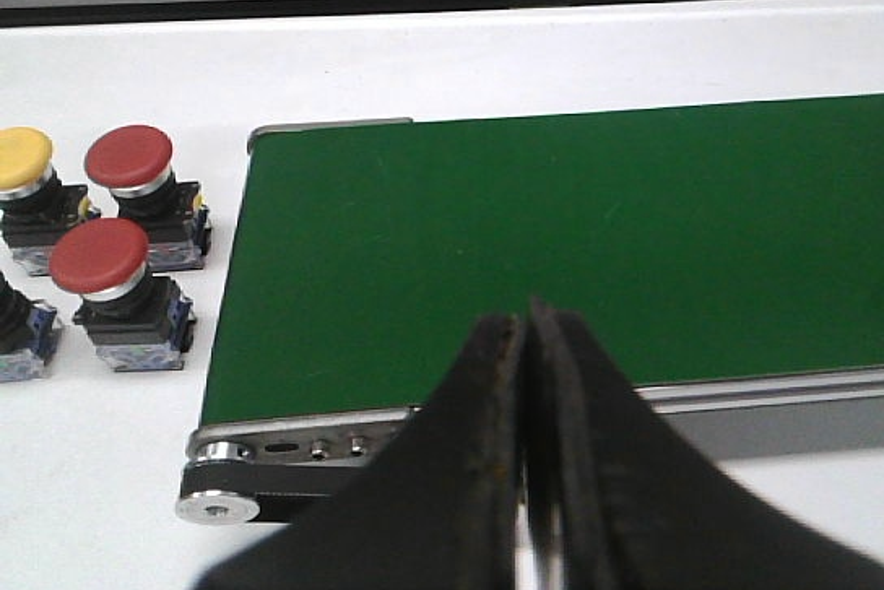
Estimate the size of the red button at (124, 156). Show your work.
Real span ≈ 3.7 cm
Edge pixels: (86, 156), (171, 156)
Span in the image = 171 - 86 = 85 px
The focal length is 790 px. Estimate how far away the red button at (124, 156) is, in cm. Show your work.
Distance from the camera = focal length · real span / span in the image = 790 · 3.7 / 85 = 34.4 cm
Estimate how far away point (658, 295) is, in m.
0.322
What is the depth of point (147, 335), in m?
0.351
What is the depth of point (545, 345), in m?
0.105
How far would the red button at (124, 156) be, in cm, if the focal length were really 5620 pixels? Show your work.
Distance from the camera = focal length · real span / span in the image = 5620 · 3.7 / 85 = 244.6 cm
